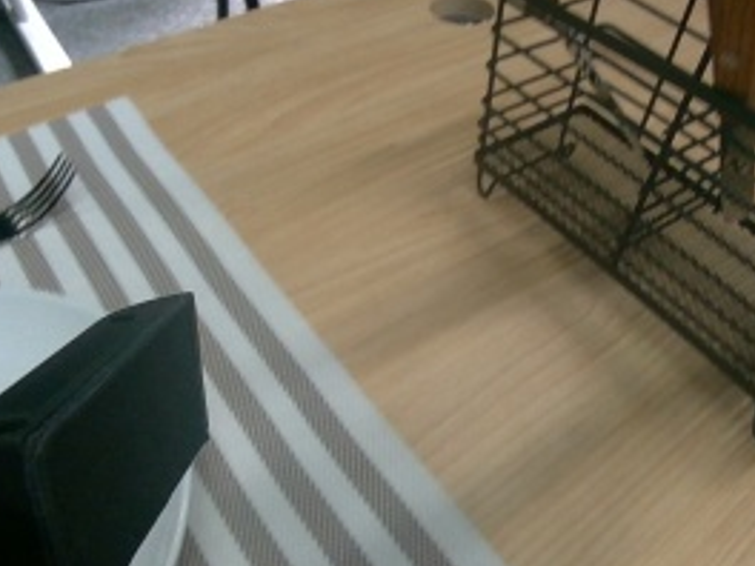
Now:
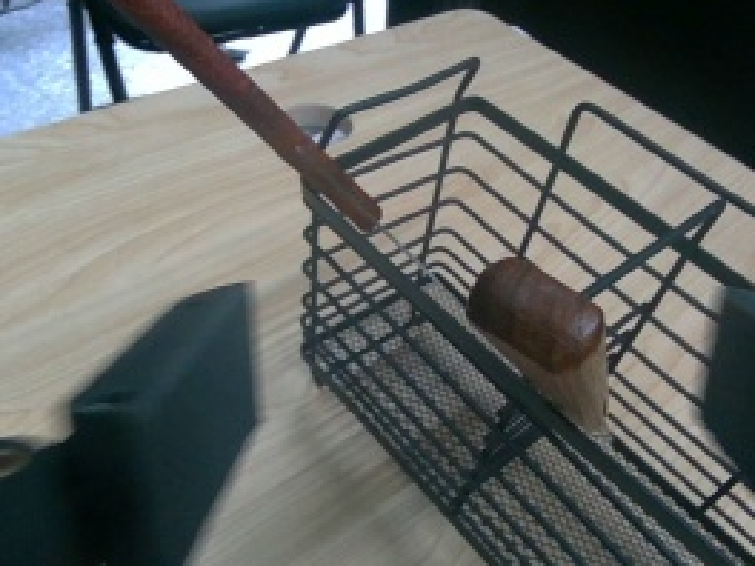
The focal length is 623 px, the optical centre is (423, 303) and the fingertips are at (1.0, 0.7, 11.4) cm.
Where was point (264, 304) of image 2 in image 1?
[434, 139]
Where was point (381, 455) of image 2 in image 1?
[544, 246]
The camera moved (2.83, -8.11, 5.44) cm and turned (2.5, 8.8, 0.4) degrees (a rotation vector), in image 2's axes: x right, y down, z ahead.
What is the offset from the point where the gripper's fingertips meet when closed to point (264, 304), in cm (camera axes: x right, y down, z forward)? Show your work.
In image 1: (434, 139)
Lens distortion: small
Corrected for the turn = (434, 139) rotated by (-2.5, -8.8, -0.4) degrees = (337, 167)
Shift in y = 167 - 304 = -137 px
Pixels from centre = 167 - 303 = -136 px
Depth = (focal length * move down - pixels from centre * move ahead) / shift = (623 * (-8.11) - (-136) * 5.44) / (-137) = (-5052.53 - (-739.84)) / (-137) = -4312.69 / (-137) = 31.5 cm
Right of the camera = (x - centre x) * depth / focal length = (264 - 423) * 31.5 / 623 = -8.0 cm
Down from the camera = (y - centre y) * depth / focal length = (304 - 303) * 31.5 / 623 = 0.1 cm
Offset = (right, down, depth) - fingertips = (-8.0, 0.1, 31.5) - (1.0, 0.7, 11.4) = (-9.0, -0.6, 20.1) cm
Would the fingertips close on that exact spot? no
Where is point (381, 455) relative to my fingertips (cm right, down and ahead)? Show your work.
In image 1: (544, 246)
Lens distortion: small
Corrected for the turn = (544, 246) rotated by (-2.5, -8.8, -0.4) degrees = (446, 274)
Shift in y = 274 - 455 = -181 px
Pixels from centre = 274 - 303 = -29 px
Depth = (focal length * move down - pixels from centre * move ahead) / shift = (623 * (-8.11) - (-29) * 5.44) / (-181) = (-5052.53 - (-157.76)) / (-181) = -4894.77 / (-181) = 27.0 cm
Right of the camera = (x - centre x) * depth / focal length = (381 - 423) * 27.0 / 623 = -1.8 cm
Down from the camera = (y - centre y) * depth / focal length = (455 - 303) * 27.0 / 623 = 6.6 cm
Offset = (right, down, depth) - fingertips = (-1.8, 6.6, 27.0) - (1.0, 0.7, 11.4) = (-2.8, 5.9, 15.6) cm
Would the fingertips close on that exact spot? no
